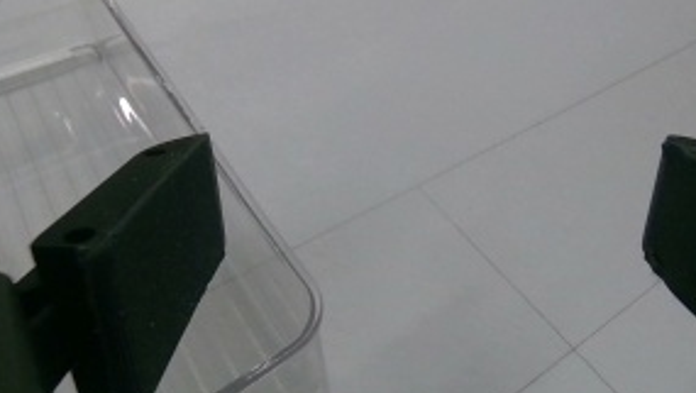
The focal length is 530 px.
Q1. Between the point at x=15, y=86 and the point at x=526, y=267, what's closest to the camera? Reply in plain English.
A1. The point at x=526, y=267 is closer to the camera.

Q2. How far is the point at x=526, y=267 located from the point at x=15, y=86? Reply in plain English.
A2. I'd say 26.2 cm.

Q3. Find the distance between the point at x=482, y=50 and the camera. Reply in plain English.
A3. 29.2 cm, roughly.

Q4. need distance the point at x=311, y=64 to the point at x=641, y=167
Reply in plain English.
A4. Looks like 17.2 cm.

